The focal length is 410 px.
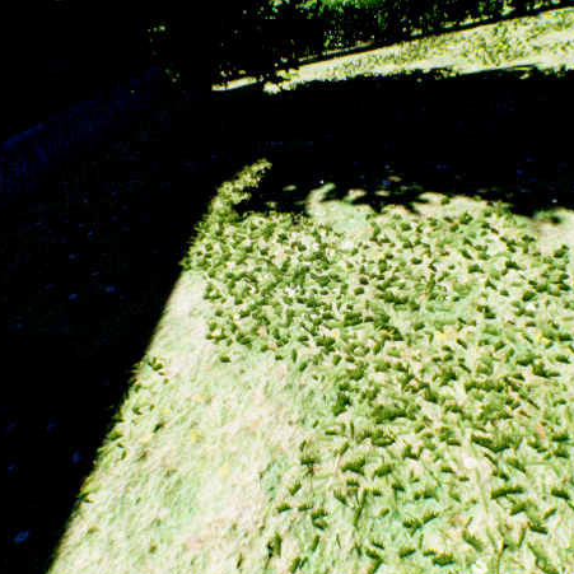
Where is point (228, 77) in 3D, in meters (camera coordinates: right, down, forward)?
(-2.59, -9.48, 18.51)

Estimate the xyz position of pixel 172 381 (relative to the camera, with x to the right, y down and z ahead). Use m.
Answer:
(-0.96, 0.80, 3.54)

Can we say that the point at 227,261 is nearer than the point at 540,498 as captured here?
No

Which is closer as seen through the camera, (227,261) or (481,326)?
(481,326)

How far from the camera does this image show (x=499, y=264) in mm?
3753

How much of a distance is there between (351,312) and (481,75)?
353 inches

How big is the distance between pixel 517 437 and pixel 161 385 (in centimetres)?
271

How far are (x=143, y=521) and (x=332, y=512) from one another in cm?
120

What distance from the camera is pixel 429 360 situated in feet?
9.97

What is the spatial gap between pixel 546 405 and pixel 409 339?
3.38 ft

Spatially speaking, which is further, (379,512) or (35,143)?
(35,143)

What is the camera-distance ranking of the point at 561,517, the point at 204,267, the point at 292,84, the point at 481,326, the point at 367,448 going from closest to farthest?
the point at 561,517
the point at 367,448
the point at 481,326
the point at 204,267
the point at 292,84

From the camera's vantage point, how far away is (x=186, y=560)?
234cm

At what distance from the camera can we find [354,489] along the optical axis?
2.35m

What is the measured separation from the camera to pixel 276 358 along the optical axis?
135 inches

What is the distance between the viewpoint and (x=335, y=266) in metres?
4.25

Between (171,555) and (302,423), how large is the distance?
1077 mm

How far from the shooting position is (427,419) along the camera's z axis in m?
2.63

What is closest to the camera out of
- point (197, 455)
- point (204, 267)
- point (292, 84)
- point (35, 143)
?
point (197, 455)

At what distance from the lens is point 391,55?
14.2 metres

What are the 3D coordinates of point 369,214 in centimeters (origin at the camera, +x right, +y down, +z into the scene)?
(107, -93, 514)

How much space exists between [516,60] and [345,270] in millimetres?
9629

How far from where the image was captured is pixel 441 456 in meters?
2.41
